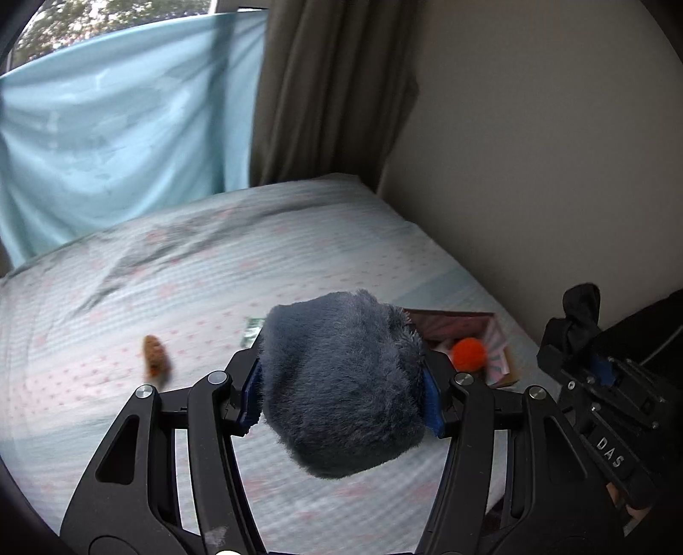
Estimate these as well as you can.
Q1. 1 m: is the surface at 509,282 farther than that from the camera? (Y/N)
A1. N

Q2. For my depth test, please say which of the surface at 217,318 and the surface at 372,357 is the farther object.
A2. surface at 217,318

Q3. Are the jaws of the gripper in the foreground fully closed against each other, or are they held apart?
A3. The jaws are held apart, with a fluffy object between them.

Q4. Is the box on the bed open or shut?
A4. Open at the top

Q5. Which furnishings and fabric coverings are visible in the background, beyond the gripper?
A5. A bed with a patterned sheet, a dark curtain and a light blue cloth

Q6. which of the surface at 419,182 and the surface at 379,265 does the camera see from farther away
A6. surface at 419,182

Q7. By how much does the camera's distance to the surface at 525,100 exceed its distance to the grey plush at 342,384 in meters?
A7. 0.43

